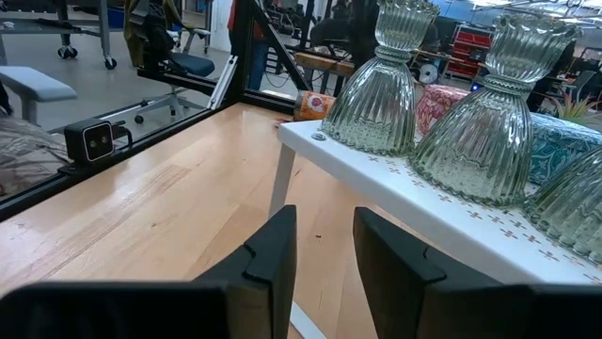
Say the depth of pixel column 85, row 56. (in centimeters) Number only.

361.7

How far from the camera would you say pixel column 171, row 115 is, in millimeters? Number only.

2866

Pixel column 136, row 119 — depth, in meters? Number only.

2.648

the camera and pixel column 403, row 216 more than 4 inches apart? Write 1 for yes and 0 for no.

1

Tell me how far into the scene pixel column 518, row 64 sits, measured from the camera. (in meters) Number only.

0.155

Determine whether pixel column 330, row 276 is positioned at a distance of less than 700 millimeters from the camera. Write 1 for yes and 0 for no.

1

